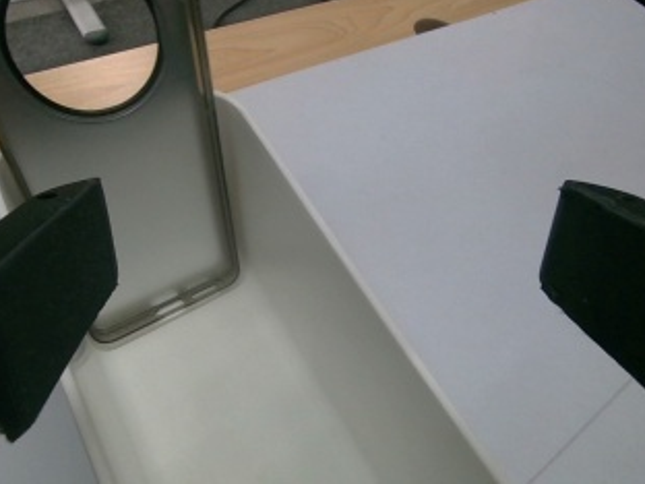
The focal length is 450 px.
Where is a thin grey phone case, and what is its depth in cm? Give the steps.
Pixel: (139, 145)
Endpoints: (12, 169), (208, 75)
Size in pixels = sqrt((208 - 12)^2 + (169 - 75)^2) = 217 px
True size ≈ 8.0 cm
Depth = focal length * true size / size in pixels = 450 * 8.0 / 217 = 16.6 cm
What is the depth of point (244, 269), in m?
0.24
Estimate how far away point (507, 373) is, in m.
0.24
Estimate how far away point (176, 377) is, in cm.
21.4
